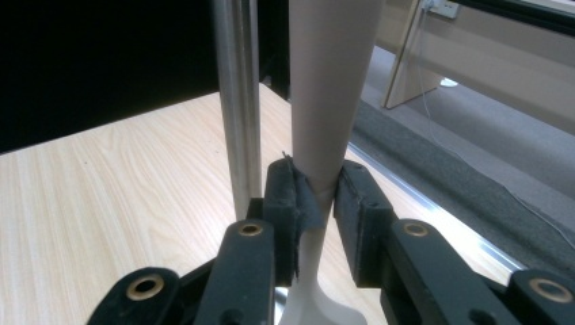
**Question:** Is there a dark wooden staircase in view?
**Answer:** No

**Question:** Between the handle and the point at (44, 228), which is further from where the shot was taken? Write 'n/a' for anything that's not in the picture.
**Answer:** point at (44, 228)

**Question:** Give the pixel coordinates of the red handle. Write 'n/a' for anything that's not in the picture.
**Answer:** n/a

